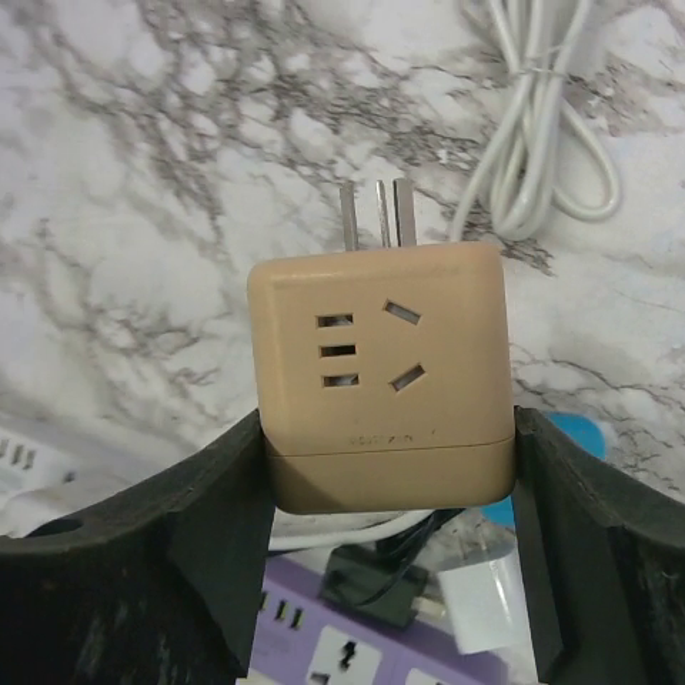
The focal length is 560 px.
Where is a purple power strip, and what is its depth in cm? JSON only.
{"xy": [306, 641], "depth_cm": 29.1}
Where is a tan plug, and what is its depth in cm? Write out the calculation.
Position in the image: (383, 367)
Edge pixels: (255, 357), (506, 337)
Size in pixels = √((506 − 255)² + (357 − 337)²) = 252 px
Real size ≈ 5.4 cm
Distance = focal length × real size ÷ size in pixels = 560 × 5.4 ÷ 252 = 12.0 cm
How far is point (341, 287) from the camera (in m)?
0.116
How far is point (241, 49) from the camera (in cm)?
35.1
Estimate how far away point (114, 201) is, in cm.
36.7
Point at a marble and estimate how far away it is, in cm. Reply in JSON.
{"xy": [160, 146], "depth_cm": 36.1}
